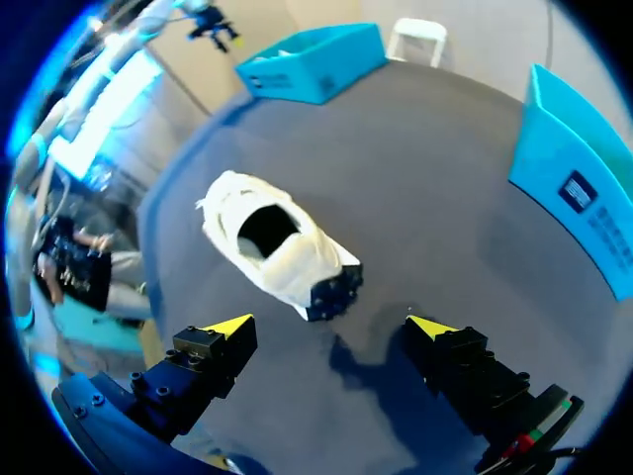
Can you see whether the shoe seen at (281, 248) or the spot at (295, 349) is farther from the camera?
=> the spot at (295, 349)
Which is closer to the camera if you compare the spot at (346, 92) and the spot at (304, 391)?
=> the spot at (304, 391)
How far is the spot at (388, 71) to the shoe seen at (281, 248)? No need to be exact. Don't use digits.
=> fifty-six centimetres
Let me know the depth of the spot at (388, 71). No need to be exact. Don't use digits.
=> forty centimetres
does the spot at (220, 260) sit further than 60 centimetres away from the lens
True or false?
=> false
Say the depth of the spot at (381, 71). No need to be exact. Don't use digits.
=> forty-one centimetres
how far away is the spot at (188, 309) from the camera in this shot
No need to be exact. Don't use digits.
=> thirty-one centimetres
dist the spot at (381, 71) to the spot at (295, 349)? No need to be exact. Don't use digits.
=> sixty-five centimetres
